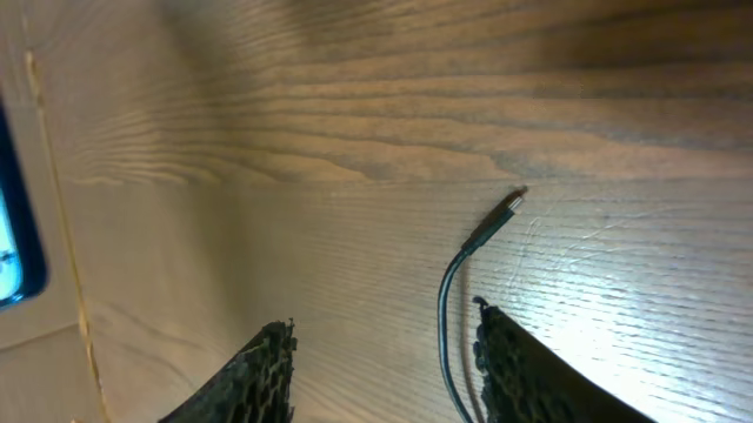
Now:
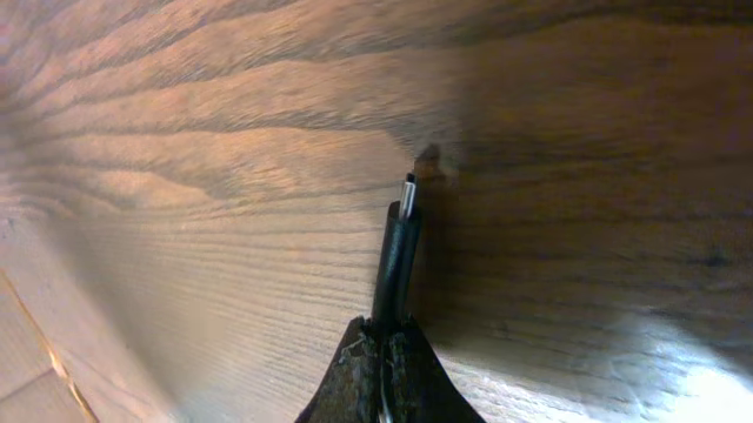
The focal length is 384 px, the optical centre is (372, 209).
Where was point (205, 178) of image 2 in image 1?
[369, 167]
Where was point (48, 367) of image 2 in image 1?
[75, 322]
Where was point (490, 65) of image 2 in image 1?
[540, 138]
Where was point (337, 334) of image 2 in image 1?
[427, 262]
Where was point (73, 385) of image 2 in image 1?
[90, 346]
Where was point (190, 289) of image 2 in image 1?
[315, 238]
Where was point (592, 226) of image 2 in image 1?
[568, 203]
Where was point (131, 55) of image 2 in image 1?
[345, 96]
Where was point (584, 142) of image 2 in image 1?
[569, 171]
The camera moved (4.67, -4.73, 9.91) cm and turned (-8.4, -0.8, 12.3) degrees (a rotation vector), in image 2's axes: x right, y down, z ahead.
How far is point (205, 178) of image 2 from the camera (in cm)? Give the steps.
Match in image 1: (369, 167)
Lens distortion: small
With the camera's turn undone = (369, 167) rotated by (8.4, 0.8, -12.3) degrees = (359, 110)
Shift in x = 359 - 205 = 154 px
Pixels from centre = 359 - 372 = -13 px
Depth = (focal length * move right - pixels from centre * move ahead) / shift = (384 * 4.67 - (-13) * 9.91) / 154 = (1793.28 - (-128.83)) / 154 = 1922.11 / 154 = 12.5 cm
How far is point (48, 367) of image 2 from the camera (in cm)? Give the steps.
Match in image 1: (75, 322)
Lens distortion: small
With the camera's turn undone = (75, 322) rotated by (8.4, 0.8, -12.3) degrees = (119, 319)
Shift in x = 119 - 48 = 71 px
Pixels from centre = 119 - 372 = -253 px
Depth = (focal length * move right - pixels from centre * move ahead) / shift = (384 * 4.67 - (-253) * 9.91) / 71 = (1793.28 - (-2507.23)) / 71 = 4300.51 / 71 = 60.6 cm
